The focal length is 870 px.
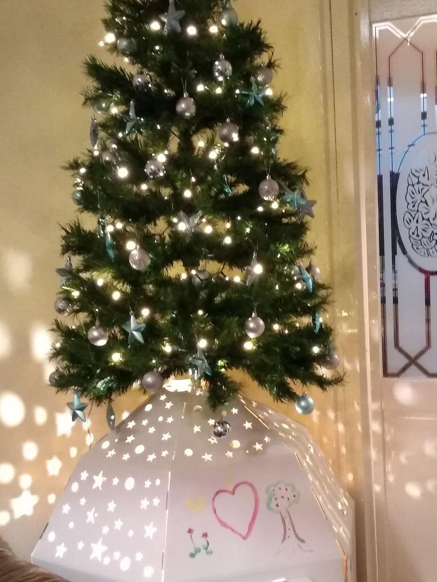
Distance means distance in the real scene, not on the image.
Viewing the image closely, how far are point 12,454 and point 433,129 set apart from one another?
171cm

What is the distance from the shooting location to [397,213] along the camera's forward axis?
287cm

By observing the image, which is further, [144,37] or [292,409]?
[292,409]

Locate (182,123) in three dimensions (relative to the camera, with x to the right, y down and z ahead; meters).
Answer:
(-0.09, -0.43, 2.33)

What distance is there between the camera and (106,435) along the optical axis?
267 cm

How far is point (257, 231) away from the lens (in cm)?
232

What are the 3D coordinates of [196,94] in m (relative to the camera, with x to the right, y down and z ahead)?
(-0.06, -0.50, 2.31)

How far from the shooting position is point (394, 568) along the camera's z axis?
2855 millimetres

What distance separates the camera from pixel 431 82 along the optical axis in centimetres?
282

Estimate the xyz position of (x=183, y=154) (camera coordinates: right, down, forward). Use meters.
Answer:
(-0.09, -0.35, 2.31)

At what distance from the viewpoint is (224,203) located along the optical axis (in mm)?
2318

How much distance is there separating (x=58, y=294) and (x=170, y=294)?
0.44 meters

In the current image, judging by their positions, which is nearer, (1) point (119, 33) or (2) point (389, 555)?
(1) point (119, 33)

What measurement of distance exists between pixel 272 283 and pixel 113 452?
688mm

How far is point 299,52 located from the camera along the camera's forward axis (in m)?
2.99

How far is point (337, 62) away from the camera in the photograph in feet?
9.32

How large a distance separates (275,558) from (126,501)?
0.44 metres

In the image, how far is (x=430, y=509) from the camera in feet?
9.22

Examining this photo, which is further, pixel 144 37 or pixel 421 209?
pixel 421 209

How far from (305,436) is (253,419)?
24cm

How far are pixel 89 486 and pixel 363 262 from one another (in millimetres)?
1118
